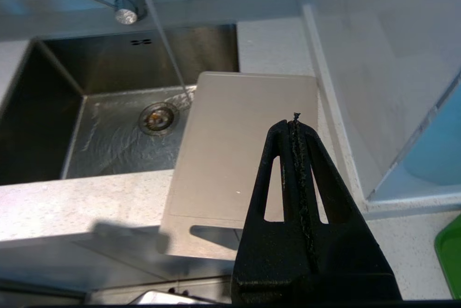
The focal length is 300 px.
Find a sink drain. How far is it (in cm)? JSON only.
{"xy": [159, 115], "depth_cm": 87.1}
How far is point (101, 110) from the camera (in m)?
0.887
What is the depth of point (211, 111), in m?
0.588
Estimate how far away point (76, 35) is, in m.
0.743
